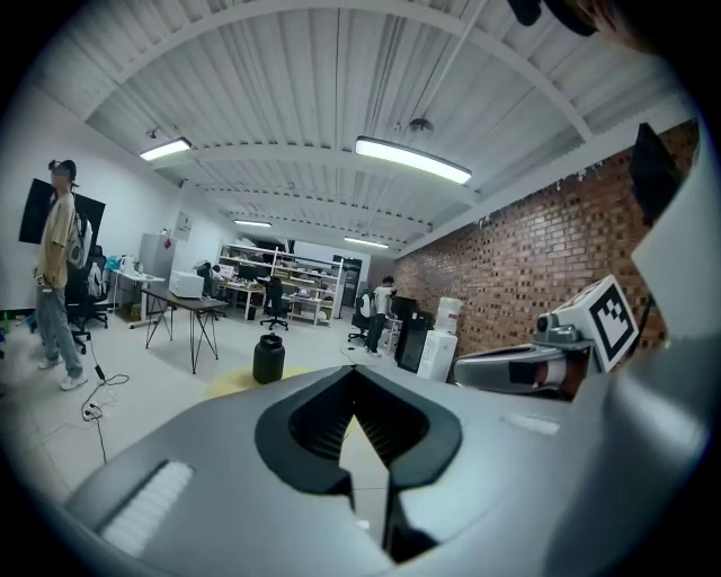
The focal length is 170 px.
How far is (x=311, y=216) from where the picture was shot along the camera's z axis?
170.15 inches

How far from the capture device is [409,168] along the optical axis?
1937 mm

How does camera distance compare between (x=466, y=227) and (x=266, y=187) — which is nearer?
(x=466, y=227)

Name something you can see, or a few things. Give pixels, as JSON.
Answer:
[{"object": "brick wall", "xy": [540, 238]}]

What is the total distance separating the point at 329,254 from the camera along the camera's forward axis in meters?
5.216

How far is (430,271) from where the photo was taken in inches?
125.72

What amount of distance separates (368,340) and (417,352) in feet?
3.323

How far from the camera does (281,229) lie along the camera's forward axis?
4.782m

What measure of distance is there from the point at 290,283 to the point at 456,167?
4.459m

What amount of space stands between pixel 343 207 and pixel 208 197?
3.556 meters

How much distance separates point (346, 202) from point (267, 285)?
241.9 centimetres

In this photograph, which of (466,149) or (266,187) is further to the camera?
(266,187)

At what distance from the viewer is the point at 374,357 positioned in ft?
10.138

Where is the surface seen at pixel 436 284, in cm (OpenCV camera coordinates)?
(140.7, -5.3, 290.9)

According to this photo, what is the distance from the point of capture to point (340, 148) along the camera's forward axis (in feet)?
5.951

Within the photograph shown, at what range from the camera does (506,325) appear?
1413 millimetres

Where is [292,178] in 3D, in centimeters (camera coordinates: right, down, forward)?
(-117.5, -193.9, 261.5)

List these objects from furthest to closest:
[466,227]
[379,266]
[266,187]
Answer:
[379,266]
[266,187]
[466,227]
